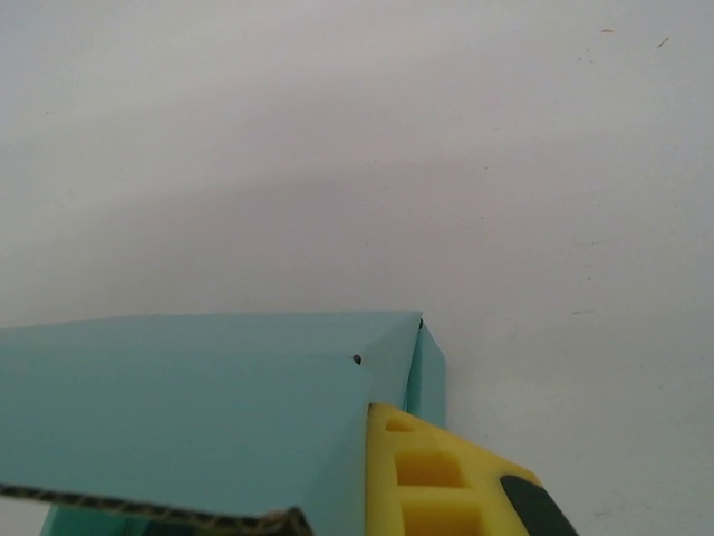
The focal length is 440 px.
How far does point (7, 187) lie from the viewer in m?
0.323

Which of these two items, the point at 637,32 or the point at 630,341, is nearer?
the point at 630,341

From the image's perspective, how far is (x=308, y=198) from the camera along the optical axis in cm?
25.2

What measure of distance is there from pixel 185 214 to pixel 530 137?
8.12 inches

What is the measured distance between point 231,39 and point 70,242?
0.183 metres

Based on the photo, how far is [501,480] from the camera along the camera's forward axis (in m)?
0.063

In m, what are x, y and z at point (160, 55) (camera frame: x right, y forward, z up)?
(-0.154, 0.333, 0.163)

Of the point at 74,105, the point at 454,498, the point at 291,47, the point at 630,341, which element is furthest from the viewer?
the point at 74,105

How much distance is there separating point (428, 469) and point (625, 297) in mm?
161

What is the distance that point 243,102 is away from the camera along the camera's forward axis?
0.293 meters

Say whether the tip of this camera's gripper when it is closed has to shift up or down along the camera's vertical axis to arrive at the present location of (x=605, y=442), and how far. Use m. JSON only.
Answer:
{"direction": "down", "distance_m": 0.035}

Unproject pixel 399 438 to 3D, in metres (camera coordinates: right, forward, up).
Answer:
(0.007, 0.076, -0.030)

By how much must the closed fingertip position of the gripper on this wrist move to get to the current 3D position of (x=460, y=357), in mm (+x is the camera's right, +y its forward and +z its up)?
(45, 107, -6)

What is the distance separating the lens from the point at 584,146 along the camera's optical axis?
0.727ft

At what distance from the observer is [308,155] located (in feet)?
0.864

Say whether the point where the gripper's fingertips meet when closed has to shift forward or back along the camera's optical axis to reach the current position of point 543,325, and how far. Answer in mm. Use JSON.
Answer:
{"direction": "forward", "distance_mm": 103}

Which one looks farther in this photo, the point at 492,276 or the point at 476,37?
the point at 476,37

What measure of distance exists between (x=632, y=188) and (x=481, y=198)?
0.231ft

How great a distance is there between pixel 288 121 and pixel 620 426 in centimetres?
24.1

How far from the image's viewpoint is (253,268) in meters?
0.245

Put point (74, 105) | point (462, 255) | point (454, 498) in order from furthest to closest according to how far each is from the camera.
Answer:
point (74, 105), point (462, 255), point (454, 498)

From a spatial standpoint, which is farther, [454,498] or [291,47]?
[291,47]

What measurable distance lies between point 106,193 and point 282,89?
139 mm

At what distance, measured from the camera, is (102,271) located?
10.68 inches

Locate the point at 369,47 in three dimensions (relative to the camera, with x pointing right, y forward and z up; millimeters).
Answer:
(7, 282, 143)

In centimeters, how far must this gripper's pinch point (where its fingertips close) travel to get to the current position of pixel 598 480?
13.1

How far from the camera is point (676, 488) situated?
0.539 ft
